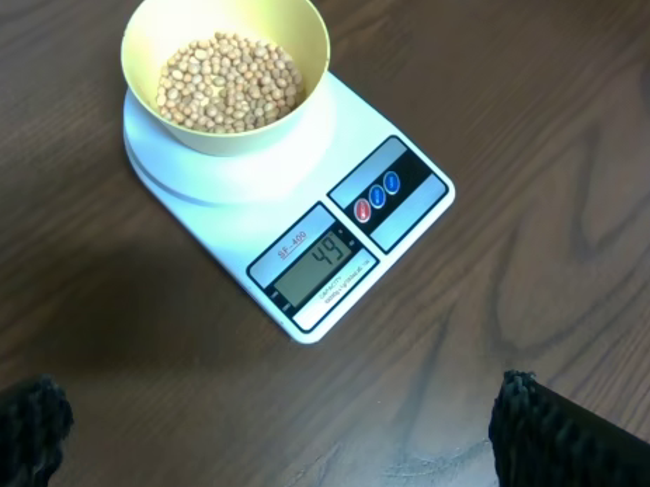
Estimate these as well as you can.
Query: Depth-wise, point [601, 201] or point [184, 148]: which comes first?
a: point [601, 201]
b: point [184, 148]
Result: b
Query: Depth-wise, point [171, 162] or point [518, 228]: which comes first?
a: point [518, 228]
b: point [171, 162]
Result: b
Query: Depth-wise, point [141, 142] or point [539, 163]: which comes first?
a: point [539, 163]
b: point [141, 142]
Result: b
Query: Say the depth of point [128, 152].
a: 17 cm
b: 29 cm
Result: b
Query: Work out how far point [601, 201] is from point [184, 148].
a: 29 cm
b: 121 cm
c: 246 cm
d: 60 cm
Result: a
